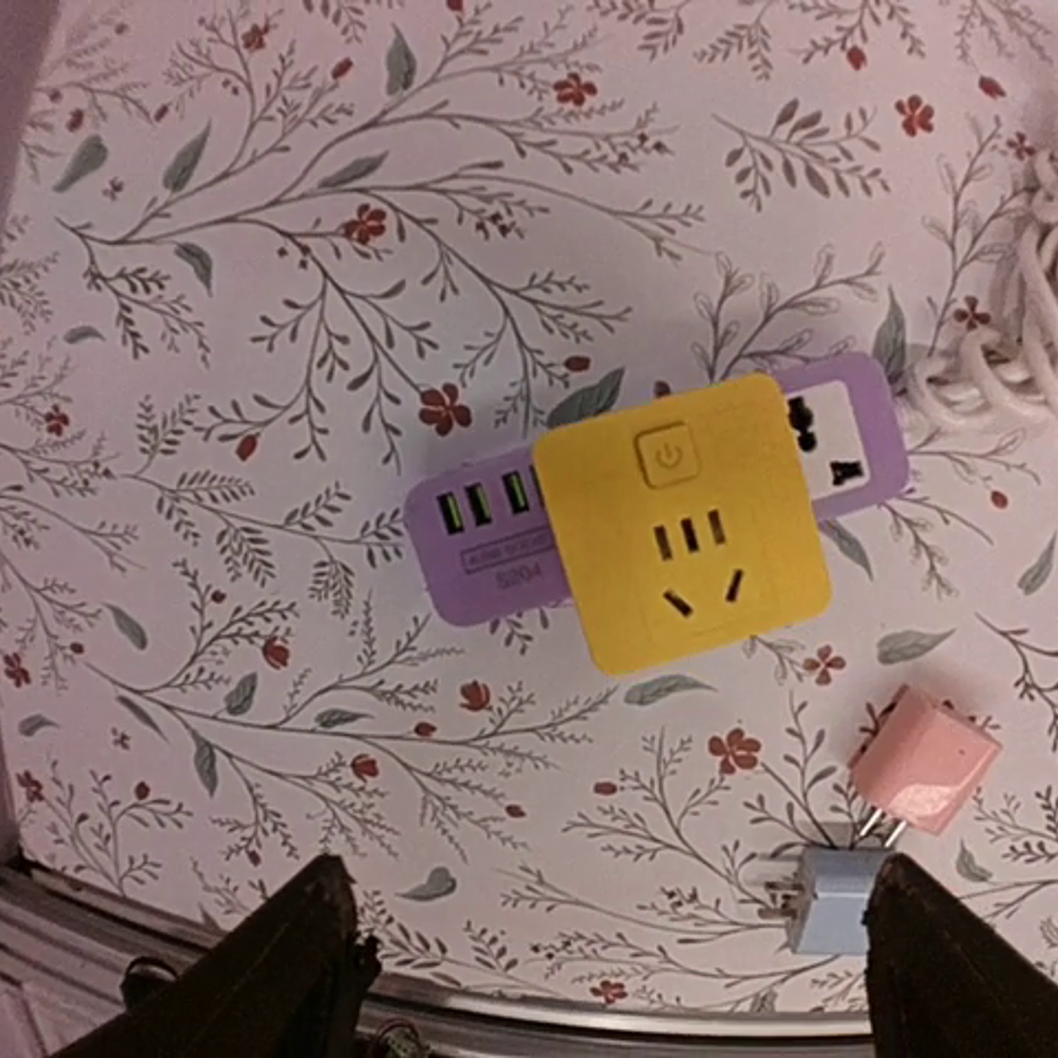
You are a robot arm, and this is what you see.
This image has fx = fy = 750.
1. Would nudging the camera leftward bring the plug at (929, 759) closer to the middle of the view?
No.
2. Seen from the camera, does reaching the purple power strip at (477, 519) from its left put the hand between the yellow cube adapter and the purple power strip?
No.
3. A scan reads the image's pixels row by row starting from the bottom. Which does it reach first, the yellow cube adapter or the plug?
The plug.
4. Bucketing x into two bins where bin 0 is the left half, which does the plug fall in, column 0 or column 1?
Column 1.
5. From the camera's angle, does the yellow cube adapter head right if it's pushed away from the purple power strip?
Yes.
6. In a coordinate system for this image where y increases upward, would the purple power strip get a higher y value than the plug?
Yes.
